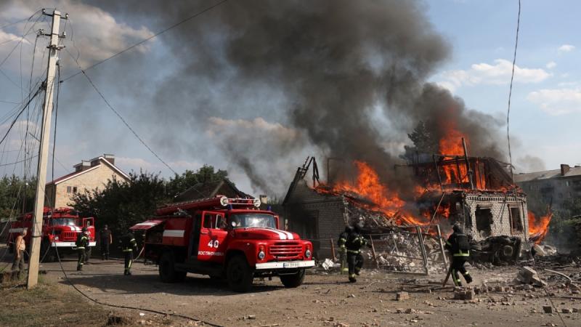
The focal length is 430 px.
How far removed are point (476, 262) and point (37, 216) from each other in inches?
571

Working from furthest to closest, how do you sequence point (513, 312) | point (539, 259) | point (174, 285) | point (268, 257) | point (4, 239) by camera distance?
point (4, 239), point (539, 259), point (174, 285), point (268, 257), point (513, 312)

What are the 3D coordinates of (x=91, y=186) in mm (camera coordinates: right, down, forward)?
(-21342, 2458, 45688)

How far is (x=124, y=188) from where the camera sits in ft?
80.5

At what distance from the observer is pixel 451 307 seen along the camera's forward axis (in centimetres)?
781

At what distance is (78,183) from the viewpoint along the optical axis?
44844 mm

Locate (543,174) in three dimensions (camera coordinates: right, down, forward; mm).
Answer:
(39099, 1739, 65688)

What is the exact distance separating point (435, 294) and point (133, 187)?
1940 cm

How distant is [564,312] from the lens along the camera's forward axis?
6926 millimetres

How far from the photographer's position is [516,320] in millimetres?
6582

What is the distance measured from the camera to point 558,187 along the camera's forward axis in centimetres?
5897

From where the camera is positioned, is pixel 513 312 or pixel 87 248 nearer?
pixel 513 312

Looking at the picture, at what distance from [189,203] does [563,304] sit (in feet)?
30.7

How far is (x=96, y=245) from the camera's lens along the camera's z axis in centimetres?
2741

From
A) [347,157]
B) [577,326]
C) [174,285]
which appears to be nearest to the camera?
[577,326]

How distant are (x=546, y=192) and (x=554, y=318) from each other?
5637 centimetres

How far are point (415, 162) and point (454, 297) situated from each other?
16550mm

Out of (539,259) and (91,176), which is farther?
(91,176)

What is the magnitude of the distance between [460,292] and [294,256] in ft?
12.5

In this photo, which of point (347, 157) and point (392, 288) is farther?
point (347, 157)

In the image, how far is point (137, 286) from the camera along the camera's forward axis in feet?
38.3

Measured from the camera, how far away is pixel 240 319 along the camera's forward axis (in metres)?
7.16

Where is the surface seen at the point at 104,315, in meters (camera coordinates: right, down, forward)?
(-3.22, 2.62, 7.35)
